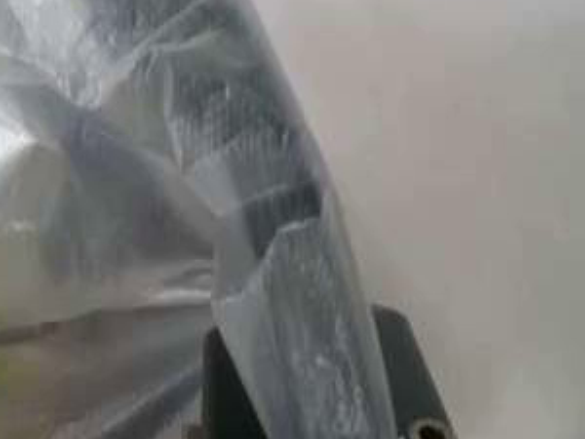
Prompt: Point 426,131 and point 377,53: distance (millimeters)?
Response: 47 mm

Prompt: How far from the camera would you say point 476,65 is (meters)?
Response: 0.381 m

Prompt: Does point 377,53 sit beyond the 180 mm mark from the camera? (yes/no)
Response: yes

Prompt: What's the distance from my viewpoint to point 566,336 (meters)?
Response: 0.437 m

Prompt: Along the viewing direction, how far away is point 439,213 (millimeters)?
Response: 412 mm

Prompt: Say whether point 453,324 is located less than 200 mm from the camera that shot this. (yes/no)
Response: no

